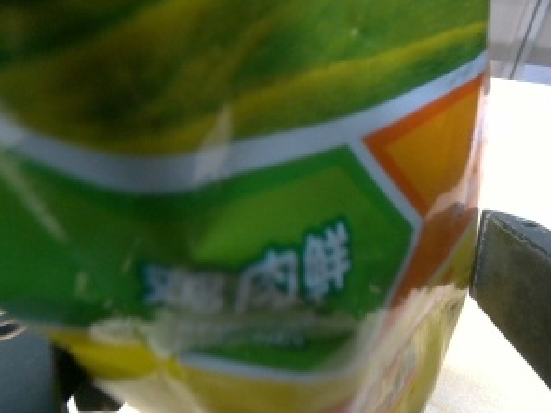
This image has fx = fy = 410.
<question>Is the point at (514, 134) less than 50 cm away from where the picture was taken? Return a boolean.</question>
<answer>true</answer>
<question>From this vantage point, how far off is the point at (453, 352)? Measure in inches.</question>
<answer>Looks like 6 in.</answer>
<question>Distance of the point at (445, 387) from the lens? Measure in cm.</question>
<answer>It's roughly 15 cm from the lens.</answer>
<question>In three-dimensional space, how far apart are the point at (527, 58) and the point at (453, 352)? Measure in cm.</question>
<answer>I'd say 147 cm.</answer>
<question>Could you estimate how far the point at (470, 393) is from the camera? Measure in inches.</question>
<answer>The point at (470, 393) sits about 6 in away.</answer>
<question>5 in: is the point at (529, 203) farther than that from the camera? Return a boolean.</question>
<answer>true</answer>
